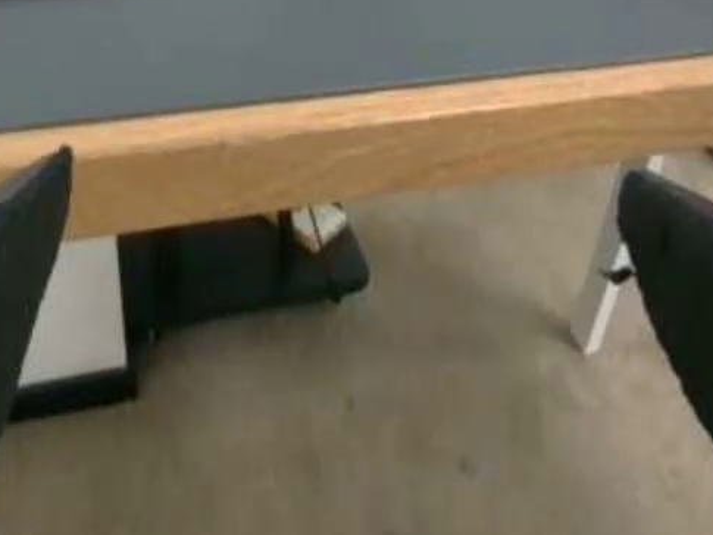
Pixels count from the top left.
<question>Looking from the camera, how much further away is the surface at [507, 409] than the surface at [382, 9]?
1: 4511 mm 2: 2064 mm 3: 944 mm</question>
<answer>3</answer>
<question>i need the depth for the surface at [87, 302]
1: 2258 mm 2: 1060 mm</question>
<answer>2</answer>
<question>How far into the scene is the surface at [397, 500], counting from the camera?
1: 1573 mm 2: 737 mm 3: 505 mm 4: 1077 mm</question>
<answer>4</answer>
<question>Depth of the surface at [428, 435] from the viewer?
1: 682 mm 2: 1159 mm</question>
<answer>2</answer>
<question>Can you measure the surface at [87, 302] to the surface at [428, 435]?
1: 1596 mm 2: 551 mm 3: 938 mm</question>
<answer>2</answer>
<question>Camera-to-surface at [353, 497] range?
1: 1068 mm 2: 671 mm</question>
<answer>1</answer>
<question>Find the distance between the surface at [330, 501] and the camera.
1: 551 mm 2: 2038 mm 3: 3917 mm 4: 1060 mm</question>
<answer>4</answer>
